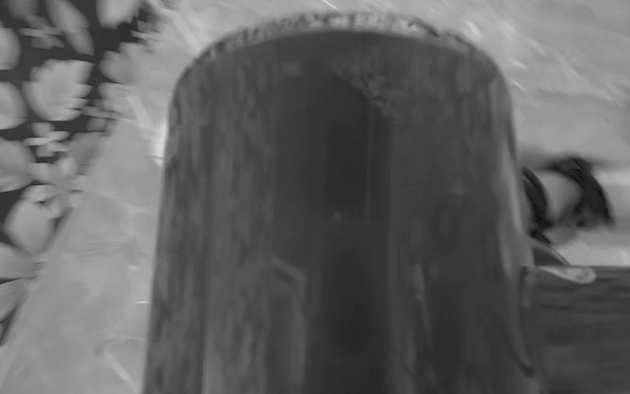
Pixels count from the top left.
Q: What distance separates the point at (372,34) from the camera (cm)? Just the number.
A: 6.3
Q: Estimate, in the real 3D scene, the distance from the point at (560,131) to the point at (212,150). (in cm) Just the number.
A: 30.3
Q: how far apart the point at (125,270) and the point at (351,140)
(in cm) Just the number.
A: 31.8
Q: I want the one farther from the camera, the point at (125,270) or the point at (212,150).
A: point at (125,270)
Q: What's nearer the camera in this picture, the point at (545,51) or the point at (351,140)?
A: point at (351,140)
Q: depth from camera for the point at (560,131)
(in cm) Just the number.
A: 25.9
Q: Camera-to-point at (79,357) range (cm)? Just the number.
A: 28.9
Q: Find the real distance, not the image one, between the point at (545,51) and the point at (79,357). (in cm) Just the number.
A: 48.7
